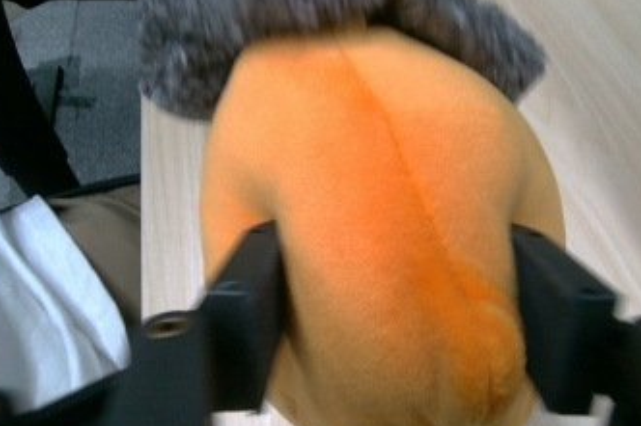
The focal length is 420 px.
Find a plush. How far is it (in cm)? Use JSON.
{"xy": [356, 85], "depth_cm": 8.9}
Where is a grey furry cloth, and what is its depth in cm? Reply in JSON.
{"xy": [199, 22], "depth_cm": 10.6}
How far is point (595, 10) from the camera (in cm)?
29.9
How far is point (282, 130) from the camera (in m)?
0.085
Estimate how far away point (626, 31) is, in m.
0.286
